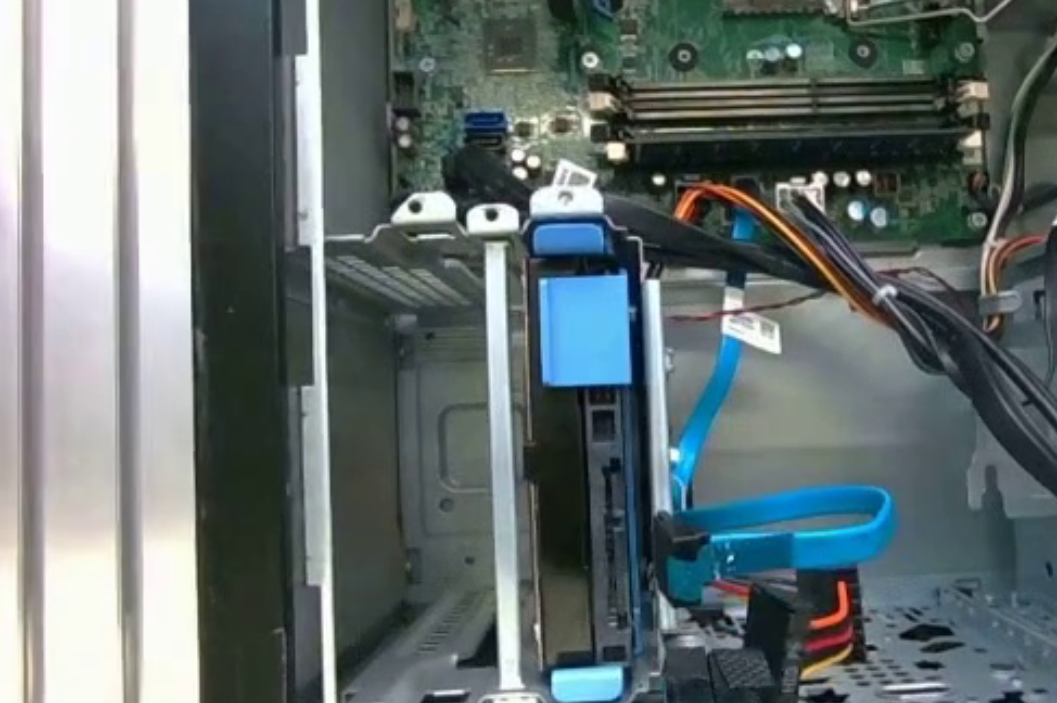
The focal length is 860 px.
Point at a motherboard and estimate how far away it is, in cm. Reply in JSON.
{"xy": [663, 9], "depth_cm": 35.9}
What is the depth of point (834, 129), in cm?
35.4
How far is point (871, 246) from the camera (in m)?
0.360
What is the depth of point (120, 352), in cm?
36.1
